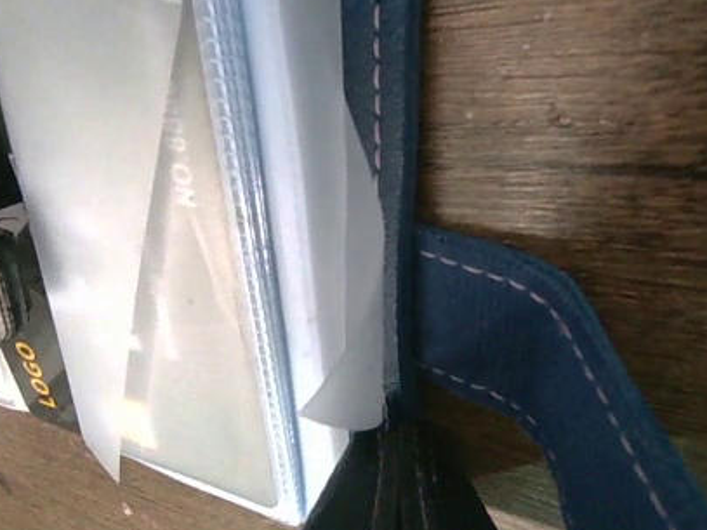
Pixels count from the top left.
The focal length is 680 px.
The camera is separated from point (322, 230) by 0.08 metres.
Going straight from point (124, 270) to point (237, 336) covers 0.02 metres.
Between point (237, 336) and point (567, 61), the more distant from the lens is point (237, 336).
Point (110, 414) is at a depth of 0.12 metres.
